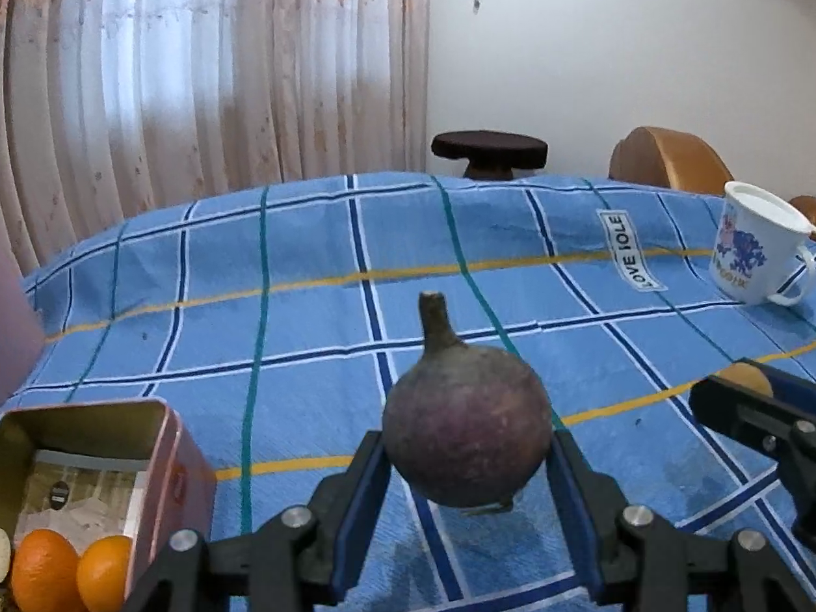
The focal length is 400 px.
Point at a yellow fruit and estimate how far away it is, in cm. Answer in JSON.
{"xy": [748, 380], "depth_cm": 11.9}
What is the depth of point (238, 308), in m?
0.258
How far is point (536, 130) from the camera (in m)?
2.165
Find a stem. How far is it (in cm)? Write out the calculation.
Position in the image: (436, 325)
Endpoints: (437, 292), (444, 349)
Span in pixels = √((444 − 437)² + (349 − 292)²) = 57 px
Real span ≈ 1.5 cm
Distance from the camera = focal length × real span ÷ span in pixels = 400 × 1.5 ÷ 57 = 10.5 cm
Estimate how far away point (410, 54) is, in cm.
180.0
